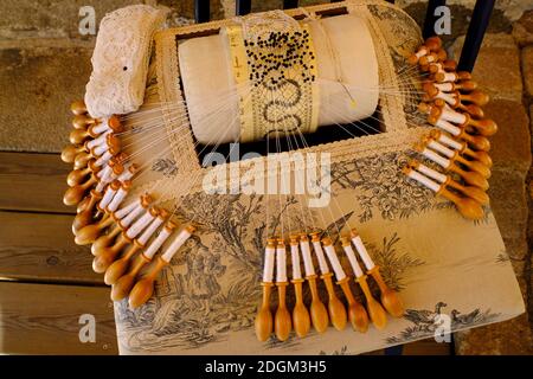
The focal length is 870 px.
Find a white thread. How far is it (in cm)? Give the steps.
Position in the image: (269, 264)
Opposite edges: (267, 282), (270, 248)
Size in pixels = √((270 - 267)² + (282 - 248)²) = 34 px
Real size ≈ 3.3 cm
Depth = focal length · real size / size in pixels = 870 · 3.3 / 34 = 84.4 cm
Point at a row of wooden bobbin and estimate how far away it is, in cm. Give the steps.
Position in the image: (114, 213)
Opposite edges: (74, 104), (149, 296)
Size in pixels = √((149 - 74)² + (296 - 104)²) = 206 px
Real size ≈ 20.5 cm
Depth = focal length · real size / size in pixels = 870 · 20.5 / 206 = 86.6 cm
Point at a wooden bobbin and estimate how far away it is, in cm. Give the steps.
Position in the image: (267, 294)
Opposite edges: (262, 341), (271, 238)
Size in pixels = √((271 - 262)² + (341 - 238)²) = 103 px
Real size ≈ 9.9 cm
Depth = focal length · real size / size in pixels = 870 · 9.9 / 103 = 83.6 cm
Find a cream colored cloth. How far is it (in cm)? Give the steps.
Position in the image: (331, 62)
Opposite edges: (186, 92), (376, 64)
Size in pixels = √((376 - 186)² + (92 - 64)²) = 192 px
Real size ≈ 19.1 cm
Depth = focal length · real size / size in pixels = 870 · 19.1 / 192 = 86.5 cm
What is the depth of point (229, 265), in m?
0.843
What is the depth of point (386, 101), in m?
0.892
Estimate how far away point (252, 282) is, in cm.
84.5
